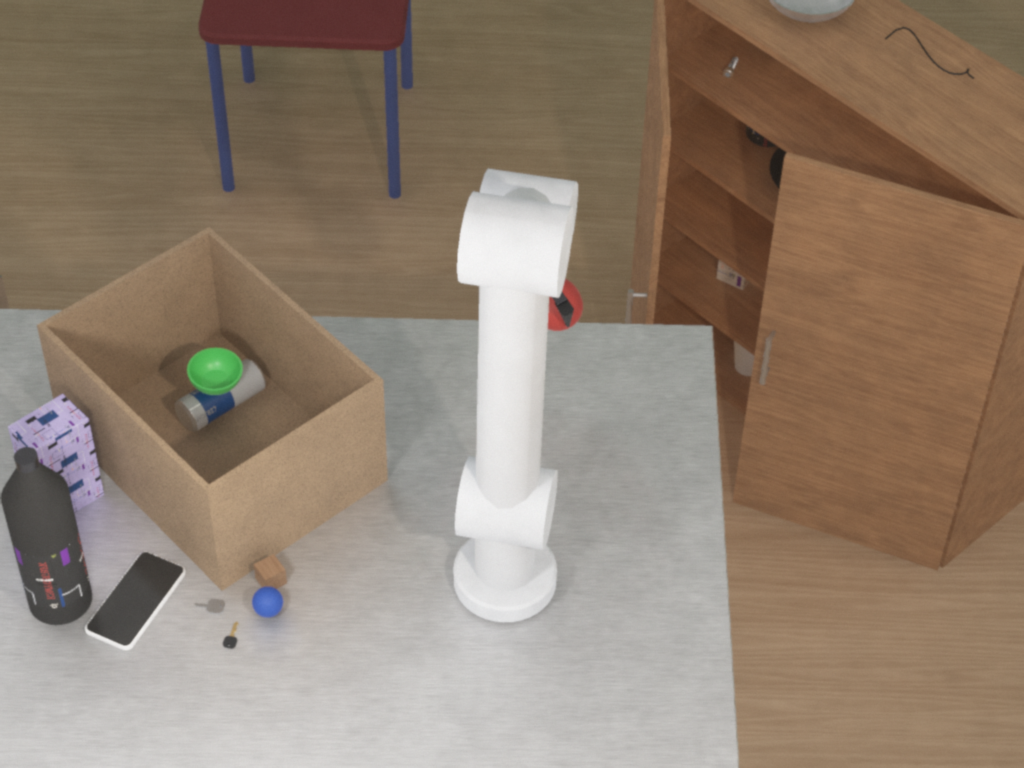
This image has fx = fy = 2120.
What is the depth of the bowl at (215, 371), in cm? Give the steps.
True span: about 7.9 cm
Edge pixels: (187, 371), (241, 371)
Span in pixels = 241 - 187 = 54 px
Distance = focal length * true span / span in pixels = 2120 * 7.9 / 54 = 310.1 cm
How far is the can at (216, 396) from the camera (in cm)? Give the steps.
True span: about 14.0 cm
Edge pixels: (180, 419), (260, 370)
Span in pixels = sqrt((260 - 180)^2 + (419 - 370)^2) = 94 px
Distance = focal length * true span / span in pixels = 2120 * 14.0 / 94 = 315.7 cm
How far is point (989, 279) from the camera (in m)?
3.566
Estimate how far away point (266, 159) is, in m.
4.908
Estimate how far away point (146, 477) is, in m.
2.949
